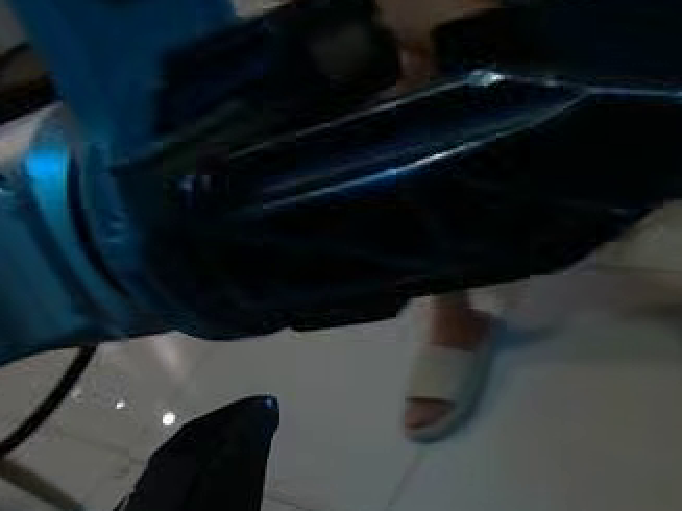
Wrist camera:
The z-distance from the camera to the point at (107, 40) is 15.4 cm.
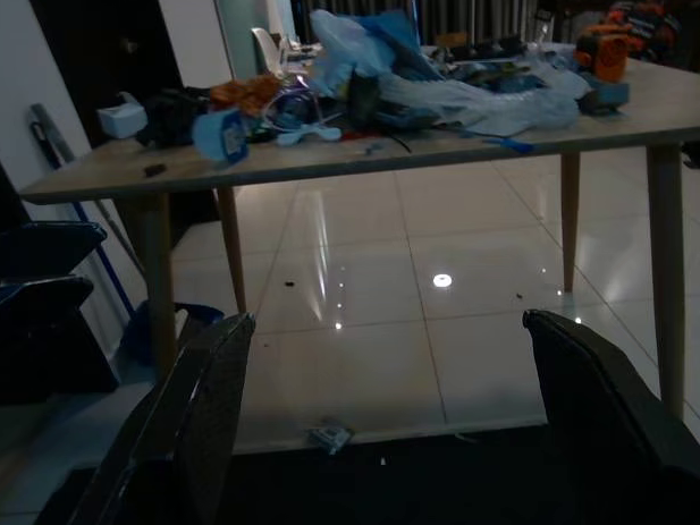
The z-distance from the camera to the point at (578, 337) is 8.8 cm.
